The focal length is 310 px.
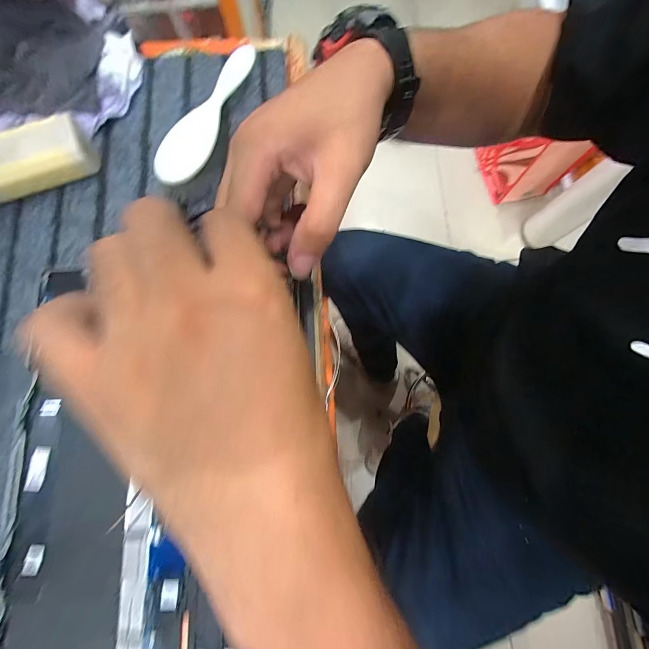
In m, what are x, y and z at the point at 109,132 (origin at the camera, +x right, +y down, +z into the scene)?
(-0.191, -0.170, 0.273)

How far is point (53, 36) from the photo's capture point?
0.281m

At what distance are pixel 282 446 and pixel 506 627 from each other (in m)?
0.482

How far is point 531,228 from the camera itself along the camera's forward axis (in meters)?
1.058

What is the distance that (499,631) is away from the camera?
371mm

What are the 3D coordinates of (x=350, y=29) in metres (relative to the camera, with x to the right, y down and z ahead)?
(0.015, -0.172, 0.179)

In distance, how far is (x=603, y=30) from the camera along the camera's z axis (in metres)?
0.214

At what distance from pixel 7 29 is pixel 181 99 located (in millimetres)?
150

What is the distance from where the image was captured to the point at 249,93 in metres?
0.281

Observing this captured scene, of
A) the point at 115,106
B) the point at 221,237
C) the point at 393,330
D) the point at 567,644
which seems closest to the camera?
the point at 221,237

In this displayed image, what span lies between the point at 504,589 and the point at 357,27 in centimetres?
56.2

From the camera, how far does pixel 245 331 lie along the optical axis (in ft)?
0.320

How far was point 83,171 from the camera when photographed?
255 millimetres

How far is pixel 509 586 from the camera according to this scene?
0.369m

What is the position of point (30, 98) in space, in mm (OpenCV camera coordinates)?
(-261, -200, 273)

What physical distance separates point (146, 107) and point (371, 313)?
15.98 inches

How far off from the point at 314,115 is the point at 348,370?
829 mm

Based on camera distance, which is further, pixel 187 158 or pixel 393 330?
pixel 393 330

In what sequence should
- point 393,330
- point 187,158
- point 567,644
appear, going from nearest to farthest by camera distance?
point 187,158, point 393,330, point 567,644

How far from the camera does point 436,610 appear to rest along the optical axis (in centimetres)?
37.1

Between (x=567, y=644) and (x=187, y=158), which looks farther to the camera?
(x=567, y=644)

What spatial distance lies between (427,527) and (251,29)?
1611mm

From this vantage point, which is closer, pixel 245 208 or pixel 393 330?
pixel 245 208
